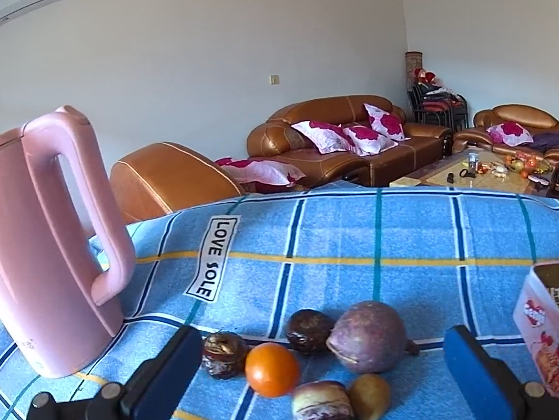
[INFO] the purple fruit seen at (368, 339) width estimate (meters): 0.04
[INFO] depth reading for the blue checked cloth (meters): 0.25
